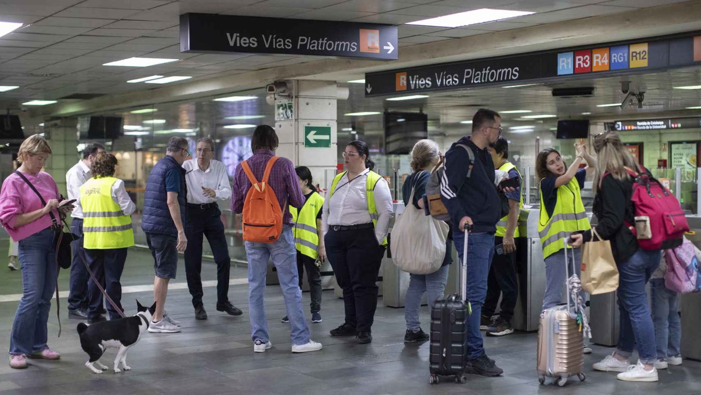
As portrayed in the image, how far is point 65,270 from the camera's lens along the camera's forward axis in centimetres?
1313

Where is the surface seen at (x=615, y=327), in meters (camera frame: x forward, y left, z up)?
(6.73, -2.21, -1.08)

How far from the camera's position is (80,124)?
65.2 ft

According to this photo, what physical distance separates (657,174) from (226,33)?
1172 cm

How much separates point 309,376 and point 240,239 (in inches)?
329

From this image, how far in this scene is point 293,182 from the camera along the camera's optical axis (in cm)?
638

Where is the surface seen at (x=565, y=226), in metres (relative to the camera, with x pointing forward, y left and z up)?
(6.07, -1.62, -0.21)

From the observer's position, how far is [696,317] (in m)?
6.15

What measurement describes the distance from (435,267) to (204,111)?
31.8 feet

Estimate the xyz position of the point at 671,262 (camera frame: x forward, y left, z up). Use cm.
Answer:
(571, -227, -46)

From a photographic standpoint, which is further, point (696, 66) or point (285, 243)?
point (696, 66)

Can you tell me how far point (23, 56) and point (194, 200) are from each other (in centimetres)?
445

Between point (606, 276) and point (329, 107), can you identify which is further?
point (329, 107)

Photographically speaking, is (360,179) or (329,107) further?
(329,107)

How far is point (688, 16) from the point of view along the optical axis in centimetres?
758

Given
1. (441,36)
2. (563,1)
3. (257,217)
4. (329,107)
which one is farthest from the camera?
(329,107)

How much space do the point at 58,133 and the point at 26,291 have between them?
49.7ft

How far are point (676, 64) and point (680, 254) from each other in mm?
3176

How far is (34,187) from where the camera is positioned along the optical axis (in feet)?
19.7

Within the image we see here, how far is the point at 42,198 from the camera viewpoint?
6012mm

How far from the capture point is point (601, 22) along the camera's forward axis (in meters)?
8.27

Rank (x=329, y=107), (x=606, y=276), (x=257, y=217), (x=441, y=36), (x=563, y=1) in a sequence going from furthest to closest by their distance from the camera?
1. (x=329, y=107)
2. (x=441, y=36)
3. (x=563, y=1)
4. (x=257, y=217)
5. (x=606, y=276)

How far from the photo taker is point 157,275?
7340 millimetres
